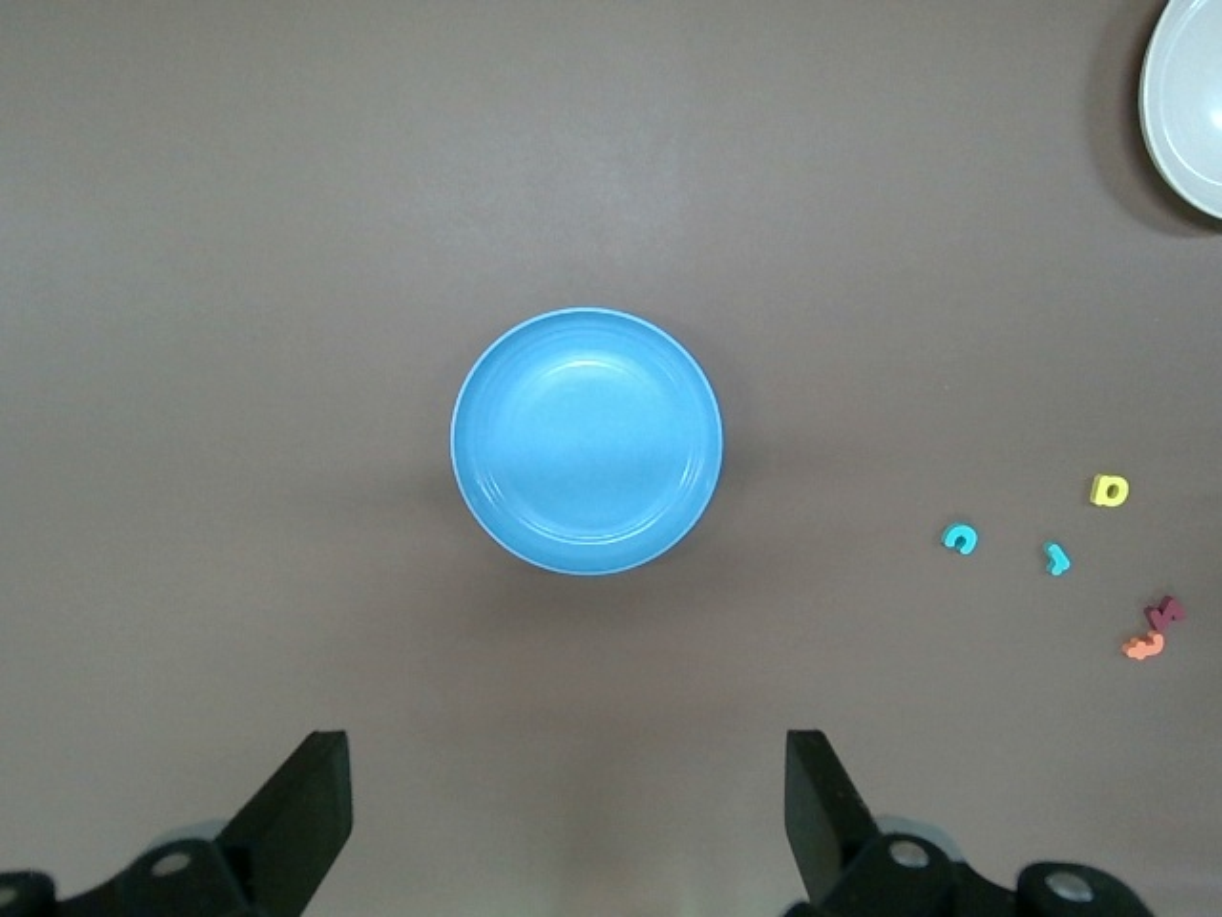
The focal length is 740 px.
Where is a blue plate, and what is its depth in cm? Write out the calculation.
Position in the image: (587, 442)
Edges: (449, 442), (722, 442)
Span in pixels = 722 - 449 = 273 px
Real span ~ 19.8 cm
Depth = focal length * real span / span in pixels = 740 * 19.8 / 273 = 53.7 cm
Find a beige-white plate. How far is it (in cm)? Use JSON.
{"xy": [1188, 104], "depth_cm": 51.8}
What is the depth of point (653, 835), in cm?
63.4
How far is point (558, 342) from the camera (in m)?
0.54
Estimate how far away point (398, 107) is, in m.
0.51
